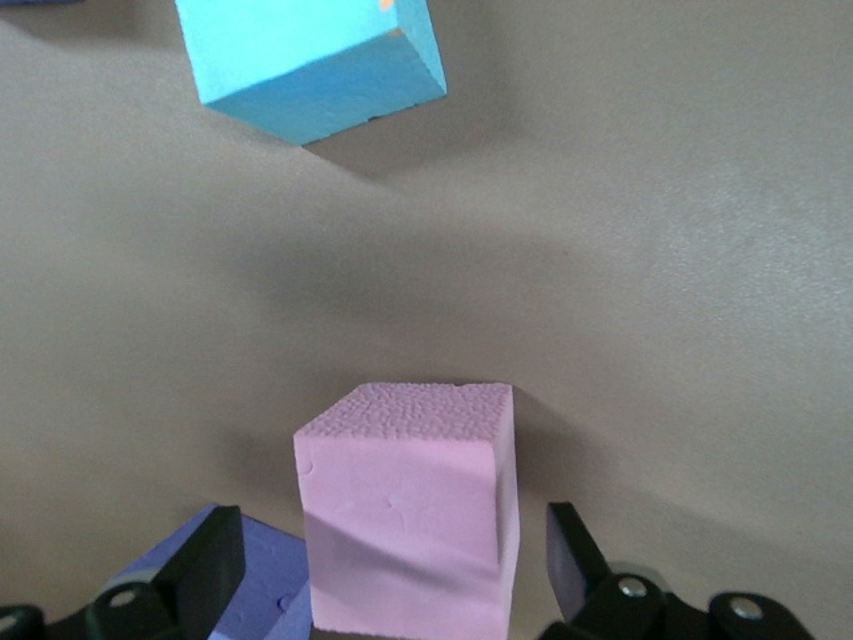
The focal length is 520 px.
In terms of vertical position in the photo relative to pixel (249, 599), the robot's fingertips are further up.
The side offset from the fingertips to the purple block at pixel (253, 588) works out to 0.055 m left.
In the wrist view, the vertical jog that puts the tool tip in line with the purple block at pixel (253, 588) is 0.043 m down.
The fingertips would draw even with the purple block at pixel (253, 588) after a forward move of 0.024 m.
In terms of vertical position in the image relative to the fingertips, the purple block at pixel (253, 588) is further down.
